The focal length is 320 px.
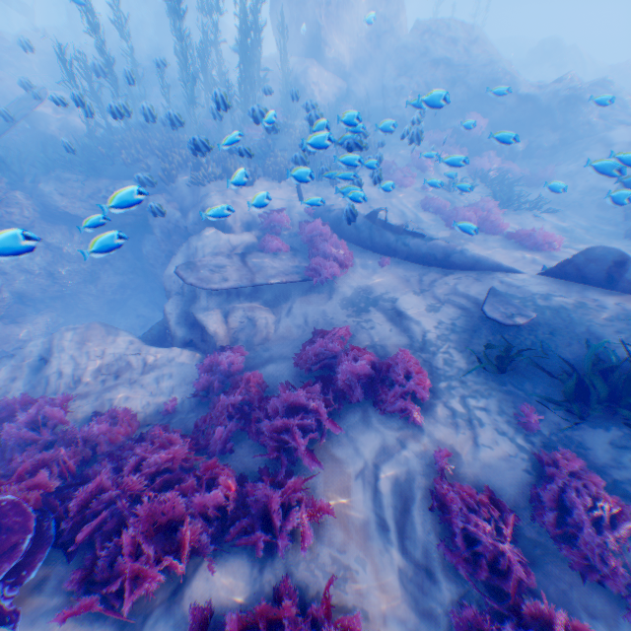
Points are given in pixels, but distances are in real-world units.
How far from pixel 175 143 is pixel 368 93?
46.1 feet

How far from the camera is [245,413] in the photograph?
625cm

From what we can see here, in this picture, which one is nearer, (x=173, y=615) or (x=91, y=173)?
(x=173, y=615)

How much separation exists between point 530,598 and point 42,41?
34.4m

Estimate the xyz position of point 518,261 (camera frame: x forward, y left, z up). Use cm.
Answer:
(909, -584, 155)

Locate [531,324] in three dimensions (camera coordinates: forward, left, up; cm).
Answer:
(669, -459, -20)

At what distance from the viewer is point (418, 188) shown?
15.3 m

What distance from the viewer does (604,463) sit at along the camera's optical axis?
4.61 meters

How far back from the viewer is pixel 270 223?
1193cm

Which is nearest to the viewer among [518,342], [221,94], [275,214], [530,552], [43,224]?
[530,552]

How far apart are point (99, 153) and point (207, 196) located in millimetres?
7127

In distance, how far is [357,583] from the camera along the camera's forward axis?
12.8ft

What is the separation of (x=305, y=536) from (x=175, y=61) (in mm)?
37017

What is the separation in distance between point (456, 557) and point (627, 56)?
12176 cm

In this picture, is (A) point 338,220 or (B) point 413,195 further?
(B) point 413,195

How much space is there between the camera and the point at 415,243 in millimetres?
9969

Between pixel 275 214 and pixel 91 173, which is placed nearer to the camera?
pixel 275 214

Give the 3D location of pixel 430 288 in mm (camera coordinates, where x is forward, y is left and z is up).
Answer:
(8516, -3100, 732)

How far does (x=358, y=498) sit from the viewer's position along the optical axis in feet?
15.3

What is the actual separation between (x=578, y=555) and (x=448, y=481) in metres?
1.57

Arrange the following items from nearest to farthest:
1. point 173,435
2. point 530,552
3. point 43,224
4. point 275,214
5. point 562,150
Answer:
point 530,552 → point 173,435 → point 275,214 → point 43,224 → point 562,150

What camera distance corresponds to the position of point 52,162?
1298 centimetres

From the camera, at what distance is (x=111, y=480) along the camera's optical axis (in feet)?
15.1
